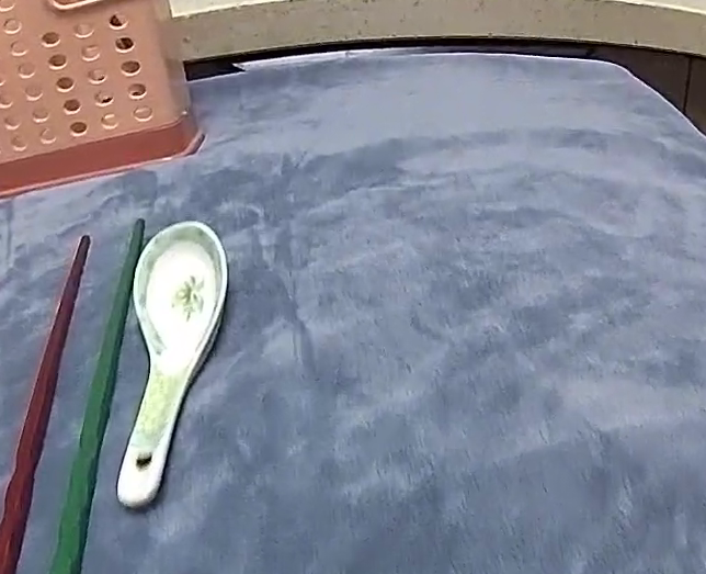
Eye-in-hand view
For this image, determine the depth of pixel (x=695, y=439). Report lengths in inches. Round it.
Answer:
Around 8 inches.
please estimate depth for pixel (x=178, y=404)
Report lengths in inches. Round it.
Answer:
Around 8 inches.
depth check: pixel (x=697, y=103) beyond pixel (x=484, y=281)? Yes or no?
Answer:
Yes.
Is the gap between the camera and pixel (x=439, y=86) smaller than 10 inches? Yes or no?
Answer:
No.
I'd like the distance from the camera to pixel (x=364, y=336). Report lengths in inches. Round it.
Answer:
Around 9 inches.
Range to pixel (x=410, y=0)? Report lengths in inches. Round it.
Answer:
Around 19 inches.
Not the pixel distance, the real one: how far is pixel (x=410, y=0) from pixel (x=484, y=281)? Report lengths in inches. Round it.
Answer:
Around 13 inches.
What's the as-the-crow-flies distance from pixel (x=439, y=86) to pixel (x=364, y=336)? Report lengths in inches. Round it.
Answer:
Around 10 inches.
